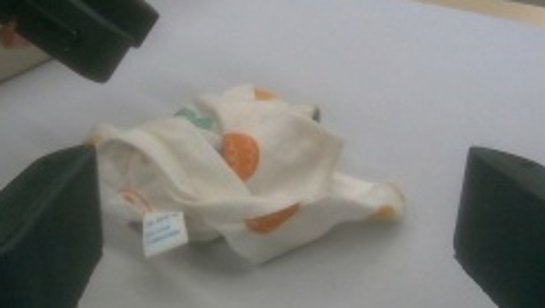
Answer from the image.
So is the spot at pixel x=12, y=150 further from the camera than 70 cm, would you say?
Nope

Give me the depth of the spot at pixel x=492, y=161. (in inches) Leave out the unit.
3.6

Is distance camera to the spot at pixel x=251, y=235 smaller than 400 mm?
Yep

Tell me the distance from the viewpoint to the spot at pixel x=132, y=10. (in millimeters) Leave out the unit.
236

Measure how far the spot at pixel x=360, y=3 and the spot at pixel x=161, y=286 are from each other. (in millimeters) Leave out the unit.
362

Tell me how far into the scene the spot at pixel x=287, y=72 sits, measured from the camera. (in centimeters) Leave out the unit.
38.3

